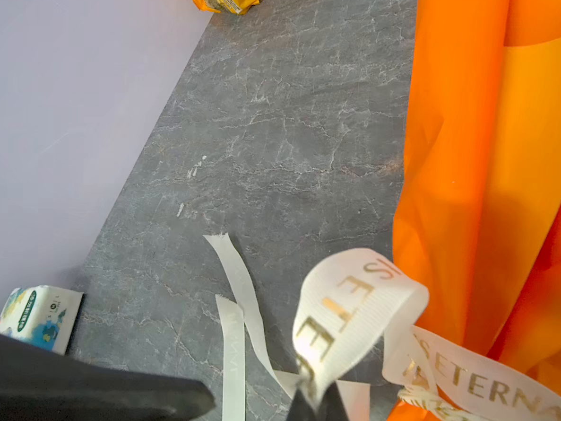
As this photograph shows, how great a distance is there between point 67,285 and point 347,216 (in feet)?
1.526

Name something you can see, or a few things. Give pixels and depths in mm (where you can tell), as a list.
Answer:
- bouquet (545, 137)
- ribbon (352, 315): 81 mm

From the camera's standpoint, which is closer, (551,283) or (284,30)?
(551,283)

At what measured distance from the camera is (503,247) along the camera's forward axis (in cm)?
14.1

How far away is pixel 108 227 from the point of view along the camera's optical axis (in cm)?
51.1

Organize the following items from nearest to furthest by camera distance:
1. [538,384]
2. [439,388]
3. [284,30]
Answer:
[538,384] → [439,388] → [284,30]

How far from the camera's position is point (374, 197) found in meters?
0.261

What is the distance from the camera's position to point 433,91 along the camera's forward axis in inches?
6.85

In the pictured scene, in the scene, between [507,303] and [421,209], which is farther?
[421,209]

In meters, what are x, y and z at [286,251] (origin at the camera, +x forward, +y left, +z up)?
(0.297, -0.007, -0.036)

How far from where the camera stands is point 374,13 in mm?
335

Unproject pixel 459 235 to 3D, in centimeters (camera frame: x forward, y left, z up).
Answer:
(14.9, -8.9, -1.2)

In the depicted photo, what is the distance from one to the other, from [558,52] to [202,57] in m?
0.485

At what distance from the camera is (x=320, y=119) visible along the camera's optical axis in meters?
0.327

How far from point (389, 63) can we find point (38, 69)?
17.58 inches

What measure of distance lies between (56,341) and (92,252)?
121 mm

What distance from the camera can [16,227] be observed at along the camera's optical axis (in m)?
0.483

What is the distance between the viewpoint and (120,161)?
0.532 metres
